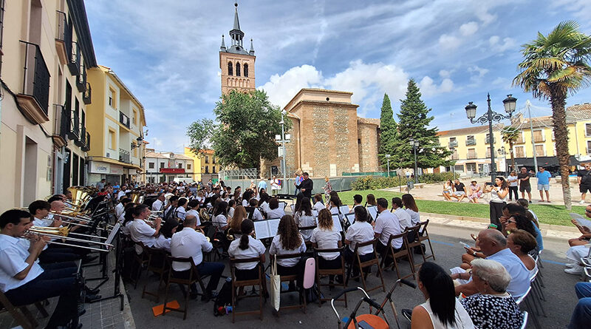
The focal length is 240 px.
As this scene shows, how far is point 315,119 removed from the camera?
3359cm

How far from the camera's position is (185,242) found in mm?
3625

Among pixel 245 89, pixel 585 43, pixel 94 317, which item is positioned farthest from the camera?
pixel 245 89

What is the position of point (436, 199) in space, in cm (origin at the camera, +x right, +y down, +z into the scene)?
(900, 222, 1545)

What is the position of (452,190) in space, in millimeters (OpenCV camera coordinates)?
(9695, 1597, 14922)

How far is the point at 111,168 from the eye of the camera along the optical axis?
19.0 metres

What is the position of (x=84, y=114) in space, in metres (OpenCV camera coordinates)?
(-12.59, -3.00, 14.42)

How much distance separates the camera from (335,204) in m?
6.43

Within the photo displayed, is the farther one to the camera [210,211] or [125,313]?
[210,211]

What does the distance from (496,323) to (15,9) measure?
9.31m

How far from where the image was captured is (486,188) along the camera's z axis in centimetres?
1430

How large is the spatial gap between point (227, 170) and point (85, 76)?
16.7 meters

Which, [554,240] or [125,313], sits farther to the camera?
[554,240]

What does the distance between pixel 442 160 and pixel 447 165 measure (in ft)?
8.41

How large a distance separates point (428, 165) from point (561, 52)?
80.4 ft

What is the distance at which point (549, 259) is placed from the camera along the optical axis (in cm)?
516

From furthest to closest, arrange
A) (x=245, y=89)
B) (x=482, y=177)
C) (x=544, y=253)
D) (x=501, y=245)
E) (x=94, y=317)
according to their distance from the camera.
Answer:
(x=245, y=89)
(x=482, y=177)
(x=544, y=253)
(x=94, y=317)
(x=501, y=245)

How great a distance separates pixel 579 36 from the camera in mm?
8945

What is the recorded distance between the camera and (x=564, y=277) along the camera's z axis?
4277 mm

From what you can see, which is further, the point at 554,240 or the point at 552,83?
the point at 552,83

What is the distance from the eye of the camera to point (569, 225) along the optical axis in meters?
7.43

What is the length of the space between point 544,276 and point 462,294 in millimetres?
3431

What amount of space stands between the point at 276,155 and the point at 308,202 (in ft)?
82.7
